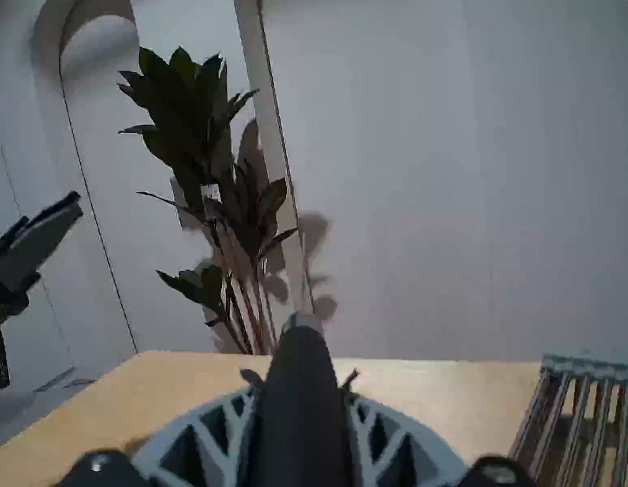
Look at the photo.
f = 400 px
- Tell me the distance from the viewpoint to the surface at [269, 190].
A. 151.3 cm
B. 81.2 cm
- A.
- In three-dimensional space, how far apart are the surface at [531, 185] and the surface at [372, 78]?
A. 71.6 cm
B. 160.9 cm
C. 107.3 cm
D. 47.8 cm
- A.
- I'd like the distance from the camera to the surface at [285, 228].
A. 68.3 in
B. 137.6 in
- A.
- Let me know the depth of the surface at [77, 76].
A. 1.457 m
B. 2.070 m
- B.
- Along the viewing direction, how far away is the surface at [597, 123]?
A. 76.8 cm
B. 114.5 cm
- B.
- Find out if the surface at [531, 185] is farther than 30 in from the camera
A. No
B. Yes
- B.
